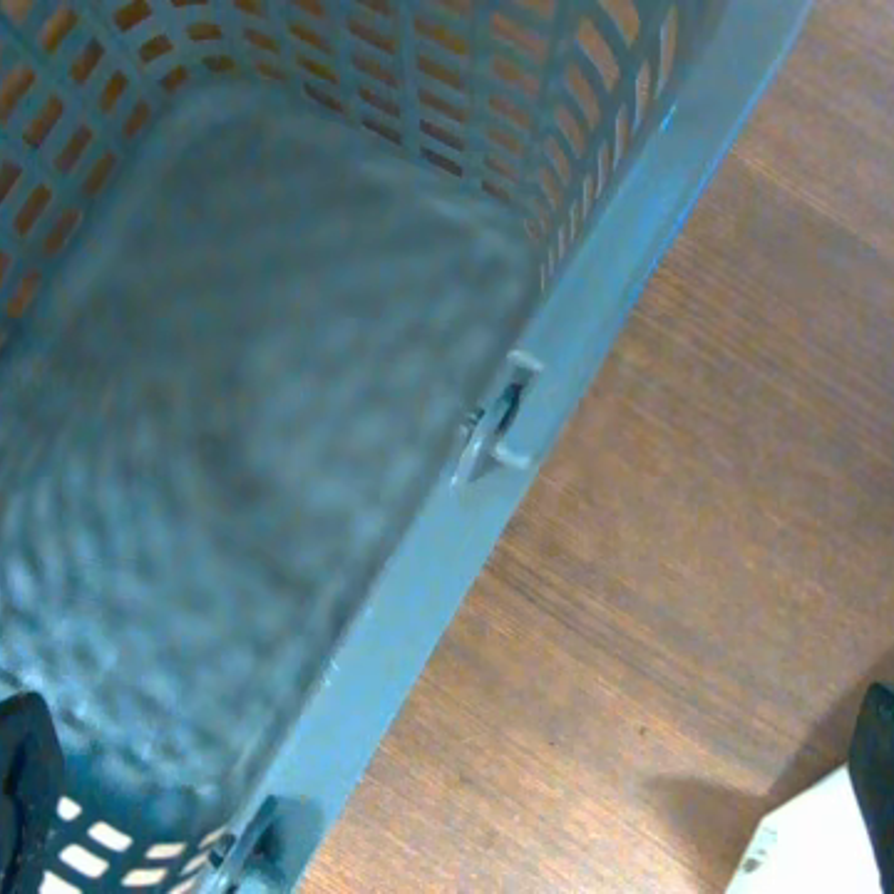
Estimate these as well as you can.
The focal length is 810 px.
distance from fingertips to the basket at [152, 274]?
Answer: Distance from the fingertips to the basket at [152, 274]: 0.39 m.
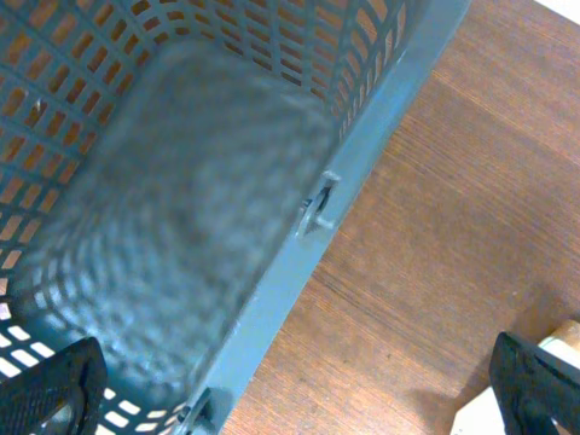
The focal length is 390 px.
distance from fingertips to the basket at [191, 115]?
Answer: Distance from the fingertips to the basket at [191, 115]: 0.38 m.
